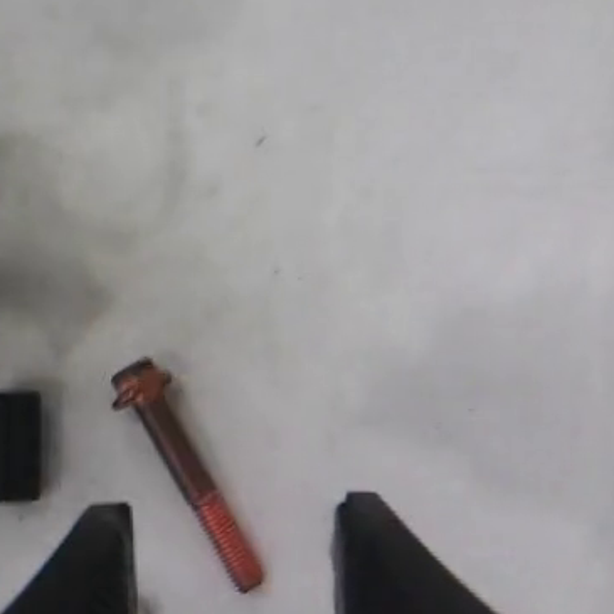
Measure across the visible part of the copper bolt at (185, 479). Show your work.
Real size ≈ 6.9 cm
Endpoints: (129, 367), (241, 591)
Size in pixels = √((241 - 129)² + (591 - 367)²) = 250 px
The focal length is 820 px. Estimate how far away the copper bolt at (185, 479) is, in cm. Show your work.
Depth = focal length · real size / size in pixels = 820 · 6.9 / 250 = 22.6 cm
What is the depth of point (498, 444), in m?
0.222
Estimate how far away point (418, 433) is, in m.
0.225
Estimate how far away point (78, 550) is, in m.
0.098
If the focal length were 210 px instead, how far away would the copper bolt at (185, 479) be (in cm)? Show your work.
Depth = focal length · real size / size in pixels = 210 · 6.9 / 250 = 5.8 cm
